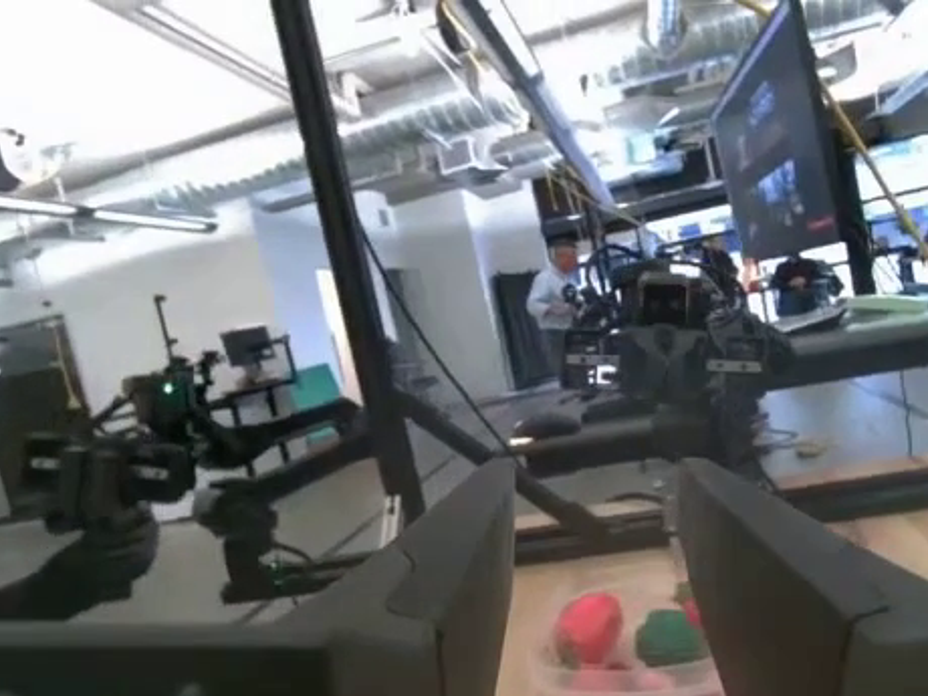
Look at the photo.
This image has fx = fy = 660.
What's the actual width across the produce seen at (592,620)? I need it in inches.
approximately 1.9 inches

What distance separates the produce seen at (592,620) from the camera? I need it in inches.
approximately 19.2 inches

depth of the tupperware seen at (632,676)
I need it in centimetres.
approximately 44.5 centimetres

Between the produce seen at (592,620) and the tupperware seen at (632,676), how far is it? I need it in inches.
approximately 2.1 inches

